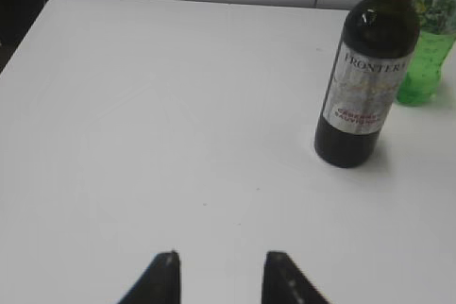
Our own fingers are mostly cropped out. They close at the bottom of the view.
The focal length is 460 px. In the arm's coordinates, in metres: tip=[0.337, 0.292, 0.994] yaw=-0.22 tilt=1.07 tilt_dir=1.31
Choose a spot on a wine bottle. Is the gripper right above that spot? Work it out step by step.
Wine bottle: pixel (381, 26)
Where the gripper would land: below the picture
Error right in the picture ~ 0.128 m
Error up in the picture ~ 0.253 m
Picture right, in the arm's axes = (cos(yaw), sin(yaw)) = (cos(-0.22), sin(-0.22)) = (0.976, -0.218)
Picture up, in the arm's axes = (-sin(yaw), cos(yaw)) = (0.218, 0.976)
Move = error right * picture right + error up * picture up = 0.128 * (0.976, -0.218) + 0.253 * (0.218, 0.976) = (0.180, 0.219) m
Goal = tip + move = (0.337, 0.292) + (0.180, 0.219) = (0.517, 0.511) m
Length of the move = sqrt(0.180**2 + 0.219**2) = 0.283 m
Lined up (within 0.02 m)? 0.283 >= 0.02, so no
